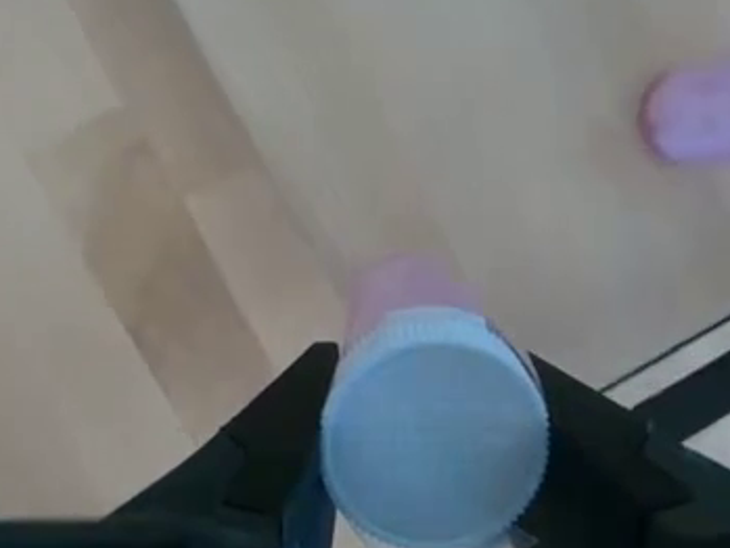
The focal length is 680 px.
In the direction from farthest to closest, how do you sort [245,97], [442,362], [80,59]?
1. [80,59]
2. [245,97]
3. [442,362]

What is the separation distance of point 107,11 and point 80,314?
0.423 ft

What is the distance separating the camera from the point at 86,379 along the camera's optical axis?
295 mm

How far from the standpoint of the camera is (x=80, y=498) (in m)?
0.302

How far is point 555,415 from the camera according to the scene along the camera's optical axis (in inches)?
3.12

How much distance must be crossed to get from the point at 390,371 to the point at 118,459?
26.1 centimetres

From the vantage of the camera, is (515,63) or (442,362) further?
(515,63)

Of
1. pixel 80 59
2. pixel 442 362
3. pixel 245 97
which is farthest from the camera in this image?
pixel 80 59

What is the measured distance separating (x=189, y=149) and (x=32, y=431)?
0.464 ft

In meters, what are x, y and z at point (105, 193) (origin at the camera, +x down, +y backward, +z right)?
(-0.035, -0.286, -0.111)

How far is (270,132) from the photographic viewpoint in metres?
0.149

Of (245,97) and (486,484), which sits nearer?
(486,484)

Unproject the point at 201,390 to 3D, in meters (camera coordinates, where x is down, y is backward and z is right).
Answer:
(0.051, -0.302, -0.073)

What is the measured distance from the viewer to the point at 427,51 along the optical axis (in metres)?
0.151

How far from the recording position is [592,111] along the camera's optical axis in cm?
15.7

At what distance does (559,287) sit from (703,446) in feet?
0.731

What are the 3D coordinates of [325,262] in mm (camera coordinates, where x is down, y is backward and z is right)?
(-3, -155, -9)

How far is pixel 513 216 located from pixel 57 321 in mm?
216

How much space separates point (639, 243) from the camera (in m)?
0.163

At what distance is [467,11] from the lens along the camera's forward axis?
0.151 metres

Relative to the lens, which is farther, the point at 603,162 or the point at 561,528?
the point at 603,162

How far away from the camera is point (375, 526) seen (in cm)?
7.9

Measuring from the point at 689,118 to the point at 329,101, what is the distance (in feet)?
0.253
